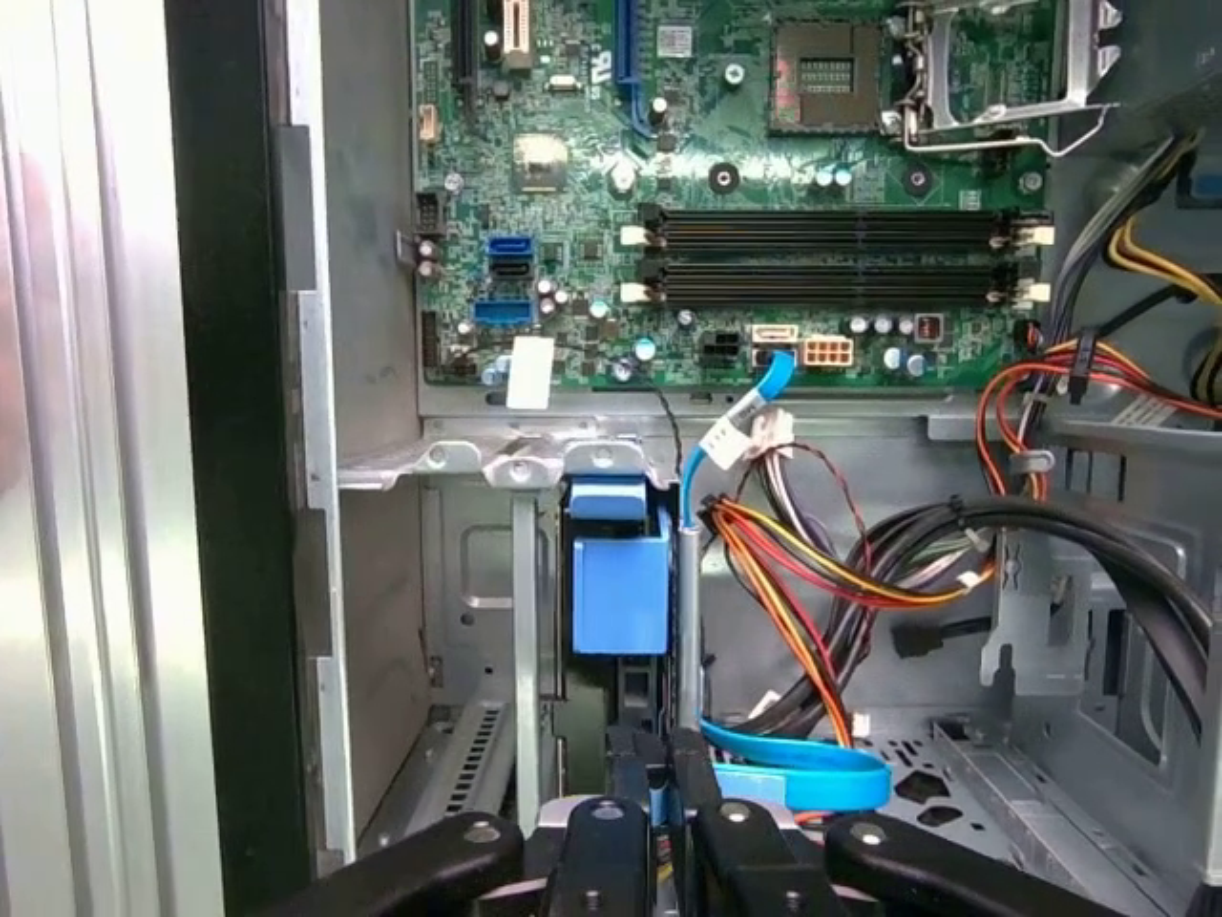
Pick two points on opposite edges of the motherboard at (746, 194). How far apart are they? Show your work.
Physical span ≈ 24.2 cm
Endpoints: (417, 194), (1043, 194)
Span in the image = 1043 − 417 = 626 px
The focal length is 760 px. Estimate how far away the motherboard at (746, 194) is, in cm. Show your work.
Distance from the camera = focal length × physical span / span in the image = 760 × 24.2 / 626 = 29.4 cm
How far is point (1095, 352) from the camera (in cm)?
26.5
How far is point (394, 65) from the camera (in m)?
0.27
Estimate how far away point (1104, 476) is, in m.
0.26
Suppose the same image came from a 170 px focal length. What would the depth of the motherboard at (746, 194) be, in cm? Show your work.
Distance from the camera = focal length × physical span / span in the image = 170 × 24.2 / 626 = 6.6 cm
